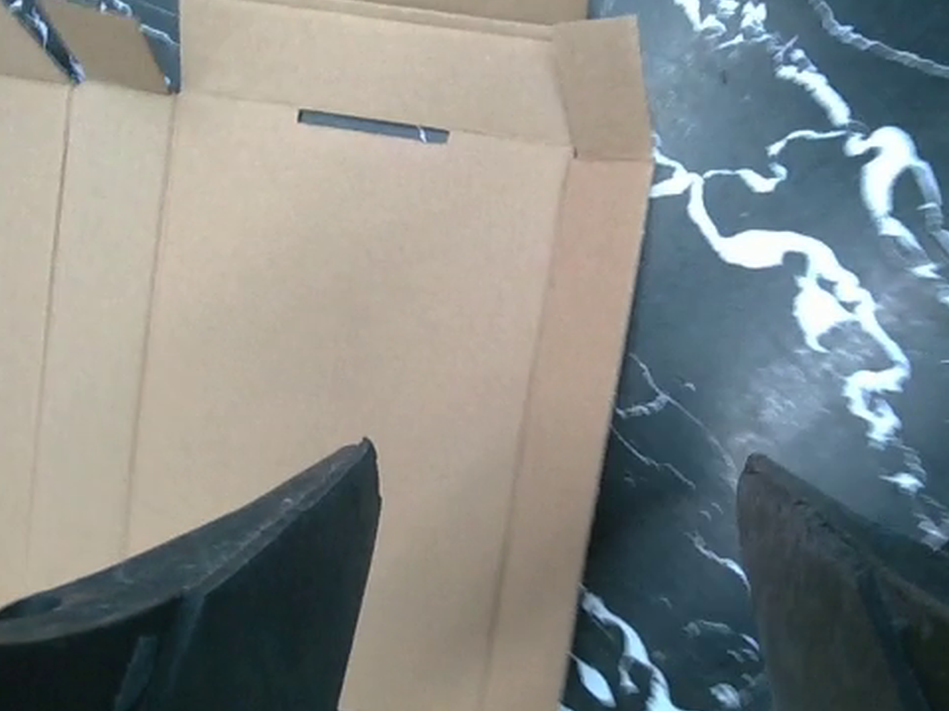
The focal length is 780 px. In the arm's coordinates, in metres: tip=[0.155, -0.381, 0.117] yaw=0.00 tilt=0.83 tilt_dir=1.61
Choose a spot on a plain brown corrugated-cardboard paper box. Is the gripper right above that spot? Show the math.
Plain brown corrugated-cardboard paper box: pixel (209, 288)
Going straight down, the gripper lands at: (572, 418)
Gap right in the image ≈ -0.120 m
Gap up in the image ≈ 0.042 m
Image right, in the arm's axes = (cos(yaw), sin(yaw)) = (cos(0.00), sin(0.00)) = (1.000, 0.000)
Image up, in the arm's axes = (-sin(yaw), cos(yaw)) = (0.000, 1.000)
Move = gap right × image right + gap up × image up = -0.120 × (1.000, 0.000) + 0.042 × (0.000, 1.000) = (-0.120, 0.042) m
Target = tip + move = (0.155, -0.381) + (-0.120, 0.042) = (0.035, -0.339) m
Distance to move = √((-0.120)² + 0.042²) = 0.127 m
Lined up (within 0.02 m)? 0.127 ≥ 0.02, so no
